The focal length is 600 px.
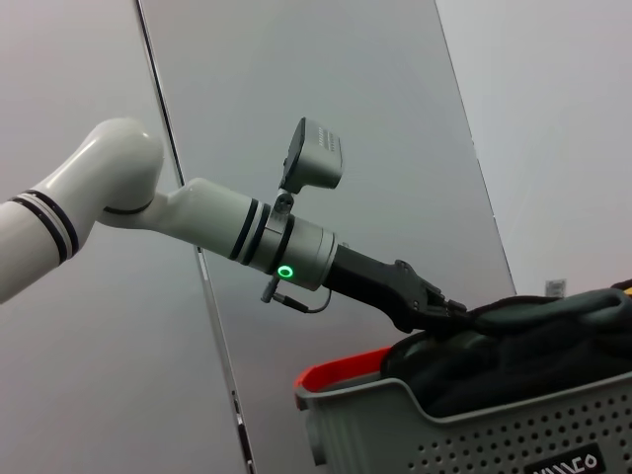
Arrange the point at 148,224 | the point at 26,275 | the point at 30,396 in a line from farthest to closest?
the point at 30,396
the point at 148,224
the point at 26,275

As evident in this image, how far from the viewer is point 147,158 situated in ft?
1.52

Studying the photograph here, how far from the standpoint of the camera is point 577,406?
0.44 meters

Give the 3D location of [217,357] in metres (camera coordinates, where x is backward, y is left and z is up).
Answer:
(-0.725, 0.127, -0.144)

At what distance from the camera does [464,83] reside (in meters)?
0.85

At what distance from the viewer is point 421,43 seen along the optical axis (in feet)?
2.80

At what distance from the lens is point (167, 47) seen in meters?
0.78

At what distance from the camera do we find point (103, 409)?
2.272 ft

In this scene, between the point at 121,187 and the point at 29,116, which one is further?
the point at 29,116

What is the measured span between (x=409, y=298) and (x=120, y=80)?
472 millimetres

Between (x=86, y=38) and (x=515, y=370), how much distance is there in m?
0.64

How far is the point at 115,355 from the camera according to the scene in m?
0.71

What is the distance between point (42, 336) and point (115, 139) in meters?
0.35

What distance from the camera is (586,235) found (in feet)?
2.30

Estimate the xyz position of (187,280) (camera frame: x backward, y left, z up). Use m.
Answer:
(-0.736, 0.167, -0.052)

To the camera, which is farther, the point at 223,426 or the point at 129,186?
the point at 223,426

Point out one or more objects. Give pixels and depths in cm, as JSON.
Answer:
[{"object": "box", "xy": [474, 434], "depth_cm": 43.8}, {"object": "towel", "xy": [523, 346], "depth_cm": 47.9}]

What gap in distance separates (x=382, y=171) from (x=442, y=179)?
0.09 metres
